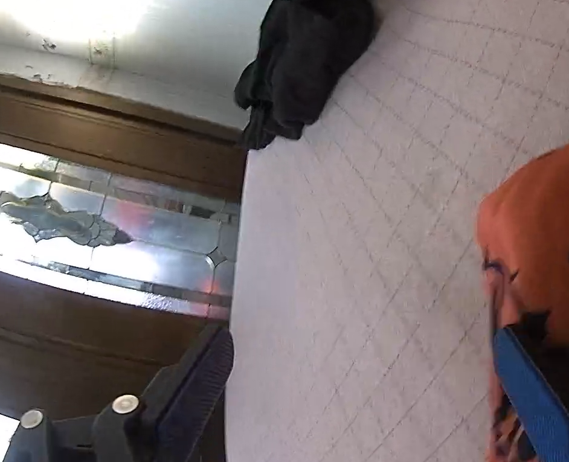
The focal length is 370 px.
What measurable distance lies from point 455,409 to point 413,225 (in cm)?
11.6

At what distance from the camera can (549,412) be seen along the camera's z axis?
0.06 meters

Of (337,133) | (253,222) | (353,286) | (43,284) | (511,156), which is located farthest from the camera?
(43,284)

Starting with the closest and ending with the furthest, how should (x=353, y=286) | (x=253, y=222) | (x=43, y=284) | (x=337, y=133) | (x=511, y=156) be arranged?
(x=511, y=156)
(x=353, y=286)
(x=337, y=133)
(x=253, y=222)
(x=43, y=284)

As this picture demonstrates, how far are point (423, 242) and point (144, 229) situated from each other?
0.92 metres

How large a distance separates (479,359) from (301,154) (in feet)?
1.09

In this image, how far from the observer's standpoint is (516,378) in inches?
3.18

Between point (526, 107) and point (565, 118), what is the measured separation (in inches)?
1.04

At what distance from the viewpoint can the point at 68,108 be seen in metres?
0.95

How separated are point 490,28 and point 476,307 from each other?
16.8cm

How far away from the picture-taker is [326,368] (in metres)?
0.30

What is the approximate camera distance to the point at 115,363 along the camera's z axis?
2.933 ft

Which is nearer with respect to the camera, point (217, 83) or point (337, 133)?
point (337, 133)

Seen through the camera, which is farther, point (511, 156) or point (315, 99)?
point (315, 99)

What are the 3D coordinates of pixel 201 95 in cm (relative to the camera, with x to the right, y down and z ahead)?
(-26.9, -41.0, 108.3)

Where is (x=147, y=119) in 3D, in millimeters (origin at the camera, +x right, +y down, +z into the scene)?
(-421, -322, 1034)

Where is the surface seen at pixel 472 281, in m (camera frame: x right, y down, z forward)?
(0.093, 0.026, 0.169)

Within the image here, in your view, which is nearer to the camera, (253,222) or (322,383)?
(322,383)

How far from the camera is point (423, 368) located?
0.19 m

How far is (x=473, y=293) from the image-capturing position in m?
0.17

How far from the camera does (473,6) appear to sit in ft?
0.65

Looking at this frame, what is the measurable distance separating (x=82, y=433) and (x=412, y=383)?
182mm

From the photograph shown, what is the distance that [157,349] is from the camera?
942mm
